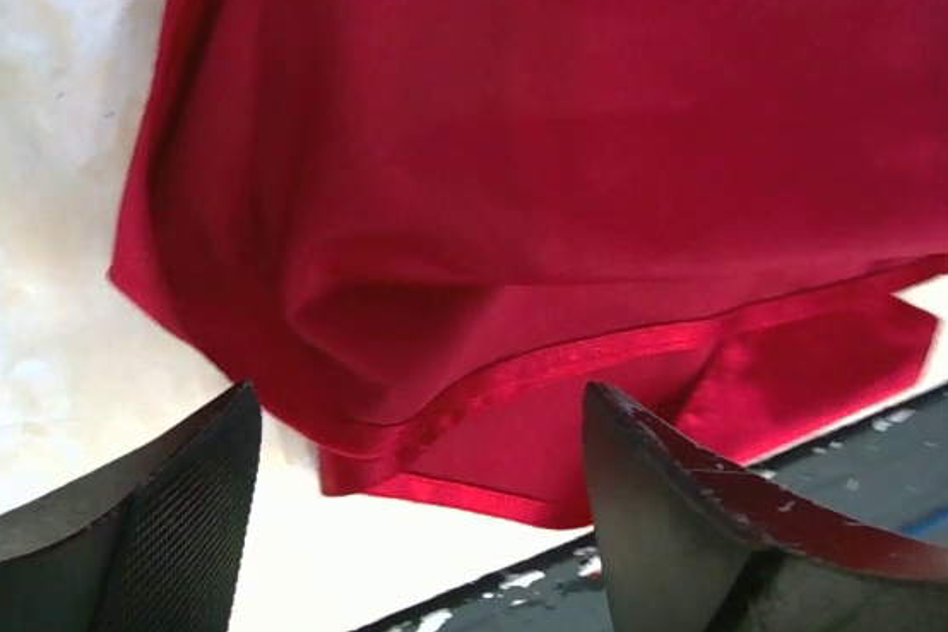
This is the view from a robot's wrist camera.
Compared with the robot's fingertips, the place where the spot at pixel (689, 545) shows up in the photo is lower.
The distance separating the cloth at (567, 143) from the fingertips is 7 cm.
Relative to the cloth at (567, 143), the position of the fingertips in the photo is lower.
